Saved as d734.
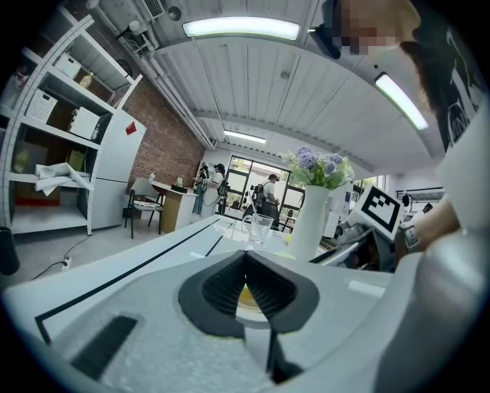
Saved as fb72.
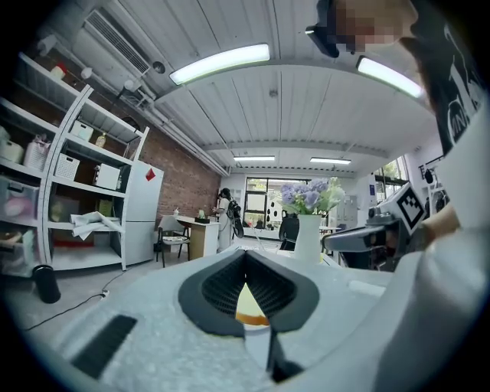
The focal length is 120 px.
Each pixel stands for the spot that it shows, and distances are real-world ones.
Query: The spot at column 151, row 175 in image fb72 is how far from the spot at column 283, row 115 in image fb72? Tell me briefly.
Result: Roughly 2.6 m.
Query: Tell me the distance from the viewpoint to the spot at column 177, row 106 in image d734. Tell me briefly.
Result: Estimated at 2.0 m.
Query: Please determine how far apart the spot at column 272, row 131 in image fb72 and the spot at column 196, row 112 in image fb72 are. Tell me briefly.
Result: approx 1.8 m
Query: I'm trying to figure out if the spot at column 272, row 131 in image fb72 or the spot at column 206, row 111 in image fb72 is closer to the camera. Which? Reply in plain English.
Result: The spot at column 206, row 111 in image fb72, I think.
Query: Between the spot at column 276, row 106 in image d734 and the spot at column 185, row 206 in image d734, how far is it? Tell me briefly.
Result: About 2.7 m.
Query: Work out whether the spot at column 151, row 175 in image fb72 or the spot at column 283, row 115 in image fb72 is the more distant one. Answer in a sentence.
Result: My answer is the spot at column 283, row 115 in image fb72.
